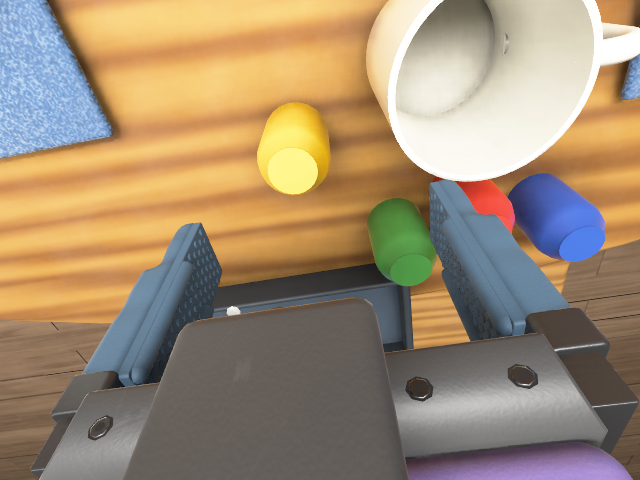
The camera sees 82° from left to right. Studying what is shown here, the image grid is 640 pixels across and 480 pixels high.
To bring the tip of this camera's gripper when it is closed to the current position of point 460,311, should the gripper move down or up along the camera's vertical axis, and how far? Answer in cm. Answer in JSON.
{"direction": "down", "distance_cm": 2.8}

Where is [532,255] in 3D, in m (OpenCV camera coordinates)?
(0.186, 0.014, 0.319)

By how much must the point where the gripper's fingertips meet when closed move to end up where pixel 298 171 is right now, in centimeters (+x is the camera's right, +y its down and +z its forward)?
(-1.1, -3.4, 4.5)

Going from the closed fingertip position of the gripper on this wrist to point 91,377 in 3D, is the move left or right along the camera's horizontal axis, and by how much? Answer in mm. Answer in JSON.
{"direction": "left", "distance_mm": 57}

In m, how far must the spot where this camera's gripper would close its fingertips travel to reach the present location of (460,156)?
0.088

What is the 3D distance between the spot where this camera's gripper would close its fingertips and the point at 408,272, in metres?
0.110

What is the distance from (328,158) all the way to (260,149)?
39mm

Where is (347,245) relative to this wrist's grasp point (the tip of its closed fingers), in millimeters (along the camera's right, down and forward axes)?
(24, 9, 151)

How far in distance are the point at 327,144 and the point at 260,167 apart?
4.1 cm

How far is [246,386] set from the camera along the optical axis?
0.152 feet

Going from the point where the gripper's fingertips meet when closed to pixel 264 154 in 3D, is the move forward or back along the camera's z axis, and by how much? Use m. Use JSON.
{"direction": "forward", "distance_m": 0.047}

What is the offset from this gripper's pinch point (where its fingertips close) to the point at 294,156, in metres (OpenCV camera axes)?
(-0.013, -0.041, 0.040)

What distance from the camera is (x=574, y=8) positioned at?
0.140 meters

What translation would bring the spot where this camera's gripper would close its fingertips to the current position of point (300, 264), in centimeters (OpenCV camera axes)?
(-1.6, 2.6, 16.2)

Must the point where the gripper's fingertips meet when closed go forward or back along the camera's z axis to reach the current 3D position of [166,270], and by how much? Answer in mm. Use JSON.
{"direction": "back", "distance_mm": 31}

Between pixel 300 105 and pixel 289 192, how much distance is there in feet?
0.215

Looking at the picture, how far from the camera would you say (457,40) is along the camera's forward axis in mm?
218

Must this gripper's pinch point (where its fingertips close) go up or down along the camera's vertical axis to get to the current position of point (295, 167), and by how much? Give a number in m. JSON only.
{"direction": "up", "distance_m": 0.036}

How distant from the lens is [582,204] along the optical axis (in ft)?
0.775

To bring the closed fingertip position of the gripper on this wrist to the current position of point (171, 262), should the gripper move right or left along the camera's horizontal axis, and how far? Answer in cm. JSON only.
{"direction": "left", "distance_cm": 5.3}
